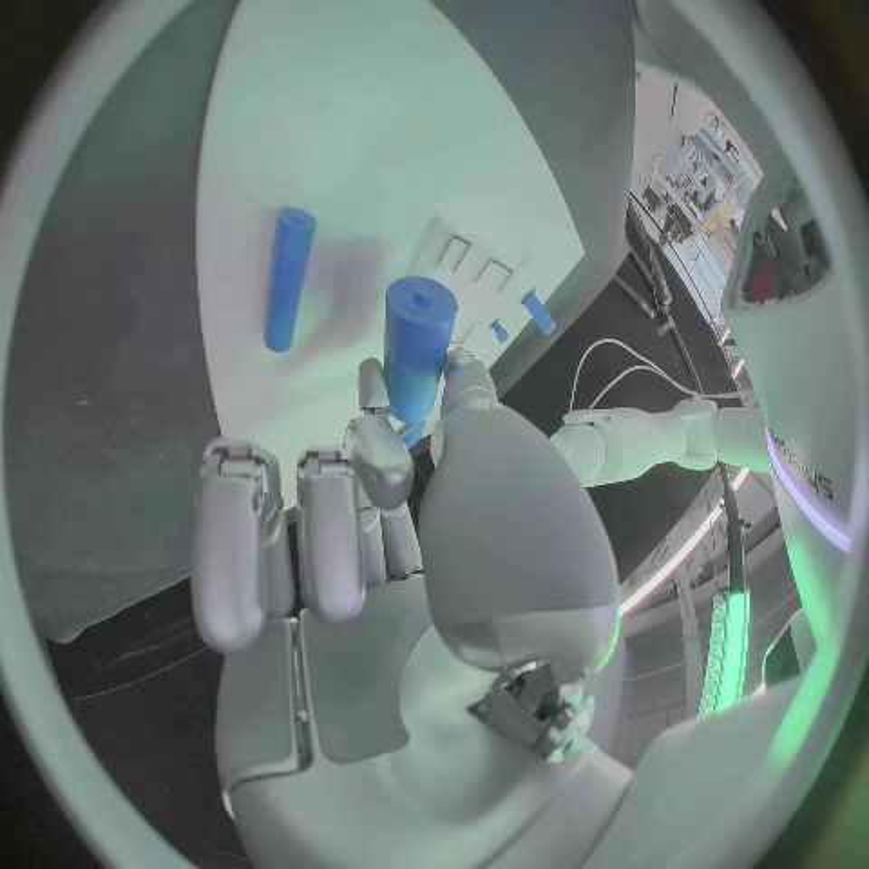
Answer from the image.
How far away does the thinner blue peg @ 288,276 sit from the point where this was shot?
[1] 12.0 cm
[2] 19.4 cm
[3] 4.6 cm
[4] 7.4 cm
4
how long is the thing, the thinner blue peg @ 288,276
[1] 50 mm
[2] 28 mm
1
